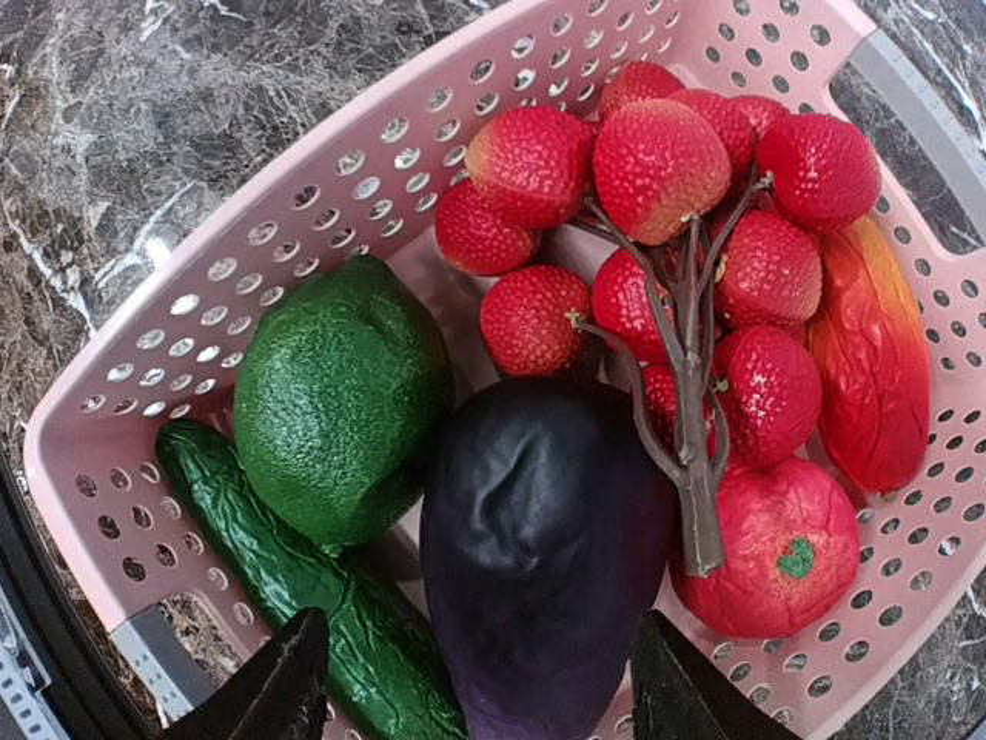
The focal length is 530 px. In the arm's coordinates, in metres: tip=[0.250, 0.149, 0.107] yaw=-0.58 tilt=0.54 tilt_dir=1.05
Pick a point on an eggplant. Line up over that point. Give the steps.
Eggplant: pixel (549, 517)
Where the gripper would land: (485, 593)
Error right in the picture ≈ 0.015 m
Error up in the picture ≈ 0.019 m
Picture right, in the arm's axes = (cos(yaw), sin(yaw)) = (cos(-0.58), sin(-0.58)) = (0.836, -0.548)
Picture up, in the arm's axes = (-sin(yaw), cos(yaw)) = (0.548, 0.836)
Move = error right × picture right + error up × picture up = 0.015 × (0.836, -0.548) + 0.019 × (0.548, 0.836) = (0.023, 0.008) m
Goal = tip + move = (0.250, 0.149) + (0.023, 0.008) = (0.273, 0.157) m
Length of the move = √(0.023² + 0.008²) = 0.024 m
Lined up already (within 0.02 m)? 0.024 ≥ 0.02, so no
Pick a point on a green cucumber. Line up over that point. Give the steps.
Green cucumber: pixel (389, 677)
Where the gripper would land: (485, 593)
Error right in the picture ≈ -0.033 m
Error up in the picture ≈ -0.042 m
Picture right, in the arm's axes = (cos(yaw), sin(yaw)) = (cos(-0.58), sin(-0.58)) = (0.836, -0.548)
Picture up, in the arm's axes = (-sin(yaw), cos(yaw)) = (0.548, 0.836)
Move = error right × picture right + error up × picture up = -0.033 × (0.836, -0.548) + (-0.042) × (0.548, 0.836) = (-0.051, -0.017) m
Goal = tip + move = (0.250, 0.149) + (-0.051, -0.017) = (0.199, 0.132) m
Length of the move = √((-0.051)² + (-0.017)²) = 0.054 m
Lined up already (within 0.02 m)? 0.054 ≥ 0.02, so no
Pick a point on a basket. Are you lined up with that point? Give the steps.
Basket: pixel (358, 185)
Where the gripper would land: (485, 593)
Error right in the picture ≈ -0.035 m
Error up in the picture ≈ 0.108 m
Picture right, in the arm's axes = (cos(yaw), sin(yaw)) = (cos(-0.58), sin(-0.58)) = (0.836, -0.548)
Picture up, in the arm's axes = (-sin(yaw), cos(yaw)) = (0.548, 0.836)
Move = error right × picture right + error up × picture up = -0.035 × (0.836, -0.548) + 0.108 × (0.548, 0.836) = (0.030, 0.109) m
Goal = tip + move = (0.250, 0.149) + (0.030, 0.109) = (0.280, 0.258) m
Length of the move = √(0.030² + 0.109²) = 0.113 m
Lined up (within 0.02 m)? 0.113 ≥ 0.02, so no
